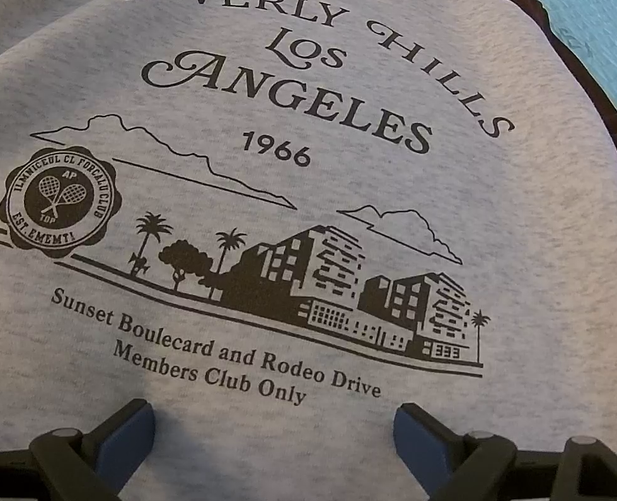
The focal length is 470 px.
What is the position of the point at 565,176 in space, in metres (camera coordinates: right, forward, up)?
(0.125, 0.204, 0.038)

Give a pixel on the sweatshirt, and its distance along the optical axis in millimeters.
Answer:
(213,77), 200 millimeters

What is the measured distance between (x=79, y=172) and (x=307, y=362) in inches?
4.34

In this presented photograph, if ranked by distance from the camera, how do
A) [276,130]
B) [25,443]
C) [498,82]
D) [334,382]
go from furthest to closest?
[498,82] > [276,130] > [334,382] > [25,443]

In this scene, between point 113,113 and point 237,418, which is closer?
point 237,418

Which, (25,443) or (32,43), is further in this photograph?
(32,43)

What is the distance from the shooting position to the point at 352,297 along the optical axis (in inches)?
6.64

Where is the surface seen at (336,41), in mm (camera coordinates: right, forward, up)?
(16, 233, 111)

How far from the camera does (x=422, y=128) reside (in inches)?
8.52

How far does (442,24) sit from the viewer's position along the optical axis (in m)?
0.273

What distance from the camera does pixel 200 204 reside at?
6.68 inches

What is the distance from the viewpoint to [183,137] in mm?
181

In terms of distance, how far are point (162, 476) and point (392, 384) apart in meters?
0.084

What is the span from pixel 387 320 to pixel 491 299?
4.9 cm

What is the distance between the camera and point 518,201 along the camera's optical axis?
0.695 feet

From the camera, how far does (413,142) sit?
0.210 m

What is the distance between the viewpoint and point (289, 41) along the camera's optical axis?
0.732 feet

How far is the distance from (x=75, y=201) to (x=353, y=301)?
4.24 inches
